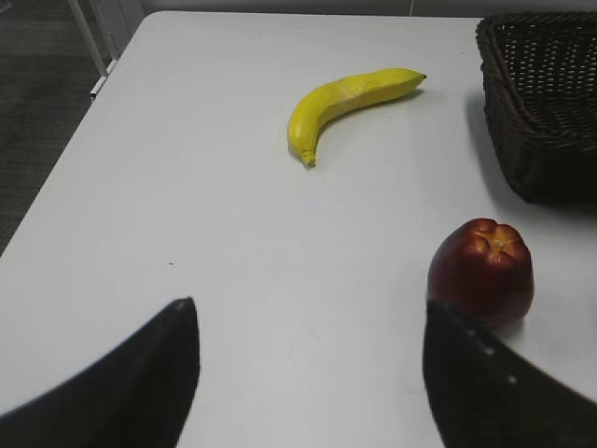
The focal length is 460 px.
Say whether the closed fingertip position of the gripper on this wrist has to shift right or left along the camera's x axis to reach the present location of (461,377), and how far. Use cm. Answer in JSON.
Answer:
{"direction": "right", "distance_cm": 3.1}

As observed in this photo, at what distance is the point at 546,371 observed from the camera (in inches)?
13.34

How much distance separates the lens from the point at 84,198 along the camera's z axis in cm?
44.6

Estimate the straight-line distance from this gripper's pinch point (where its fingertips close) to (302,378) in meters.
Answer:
0.235

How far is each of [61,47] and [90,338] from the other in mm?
1907

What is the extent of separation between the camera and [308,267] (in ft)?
1.296

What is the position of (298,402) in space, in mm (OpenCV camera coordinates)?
(-2, 136, 326)

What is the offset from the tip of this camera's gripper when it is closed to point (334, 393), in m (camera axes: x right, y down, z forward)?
(0.022, 0.098, 0.210)

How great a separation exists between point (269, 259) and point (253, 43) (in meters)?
0.343

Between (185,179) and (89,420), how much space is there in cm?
40.7

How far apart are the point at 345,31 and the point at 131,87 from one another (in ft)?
0.957

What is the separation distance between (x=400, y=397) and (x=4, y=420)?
0.995ft

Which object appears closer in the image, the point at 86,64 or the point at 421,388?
the point at 421,388

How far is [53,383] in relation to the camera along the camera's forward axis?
1.099 feet

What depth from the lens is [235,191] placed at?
44.9 cm

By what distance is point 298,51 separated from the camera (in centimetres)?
60.0

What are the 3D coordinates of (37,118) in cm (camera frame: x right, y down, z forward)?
(-92.2, -32.5, 161.6)

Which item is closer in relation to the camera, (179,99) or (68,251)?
(68,251)

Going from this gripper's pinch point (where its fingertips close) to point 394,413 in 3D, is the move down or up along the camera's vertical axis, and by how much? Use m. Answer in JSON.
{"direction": "down", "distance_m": 0.109}

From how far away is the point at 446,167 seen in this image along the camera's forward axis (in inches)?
18.42

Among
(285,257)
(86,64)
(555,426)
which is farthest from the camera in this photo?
(86,64)

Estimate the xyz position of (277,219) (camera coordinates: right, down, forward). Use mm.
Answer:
(-22, 8, 428)

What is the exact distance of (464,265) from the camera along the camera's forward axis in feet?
1.046

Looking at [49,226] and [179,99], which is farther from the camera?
[179,99]

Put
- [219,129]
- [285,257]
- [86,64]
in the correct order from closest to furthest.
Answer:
[285,257] → [219,129] → [86,64]

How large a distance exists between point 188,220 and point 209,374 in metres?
0.147

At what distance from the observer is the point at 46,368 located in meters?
0.342
